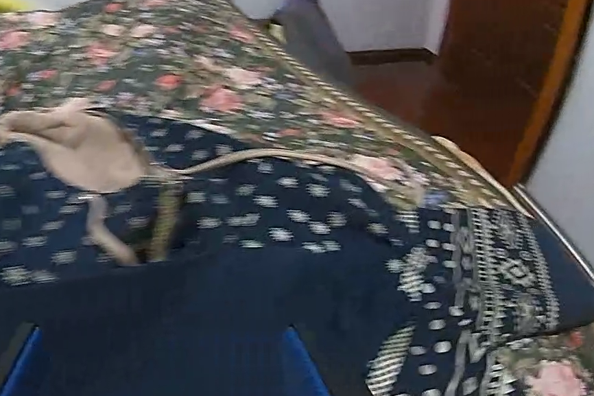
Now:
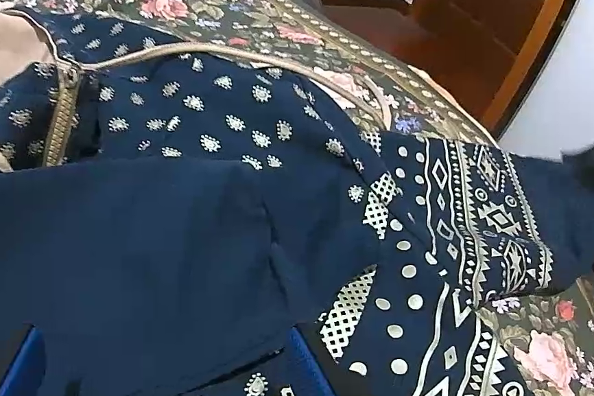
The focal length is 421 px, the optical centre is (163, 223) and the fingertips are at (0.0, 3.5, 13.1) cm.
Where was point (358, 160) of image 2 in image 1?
[394, 238]
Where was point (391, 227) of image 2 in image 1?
[422, 290]
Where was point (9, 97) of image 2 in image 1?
[125, 205]
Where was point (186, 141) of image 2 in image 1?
[261, 233]
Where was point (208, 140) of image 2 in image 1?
[278, 231]
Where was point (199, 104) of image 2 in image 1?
[268, 202]
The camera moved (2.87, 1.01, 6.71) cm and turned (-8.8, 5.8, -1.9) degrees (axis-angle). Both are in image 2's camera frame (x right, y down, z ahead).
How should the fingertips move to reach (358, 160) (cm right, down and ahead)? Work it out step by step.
Match in image 1: (394, 238)
Lens distortion: too large to triangulate
Depth ≈ 23.8 cm
Right of the camera ≈ 12.0 cm
Down from the camera ≈ -3.9 cm
From the fingertips = (right, down, depth) - fingertips = (12.0, -3.9, 23.8) - (0.0, 3.5, 13.1) = (12.0, -7.4, 10.7) cm
Would the fingertips close on that exact spot? no
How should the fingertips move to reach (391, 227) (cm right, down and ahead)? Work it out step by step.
Match in image 1: (422, 290)
Lens distortion: too large to triangulate
Depth ≈ 21.6 cm
Right of the camera ≈ 13.0 cm
Down from the camera ≈ 0.2 cm
From the fingertips = (right, down, depth) - fingertips = (13.0, 0.2, 21.6) - (0.0, 3.5, 13.1) = (13.0, -3.3, 8.5) cm
Would the fingertips close on that exact spot? no
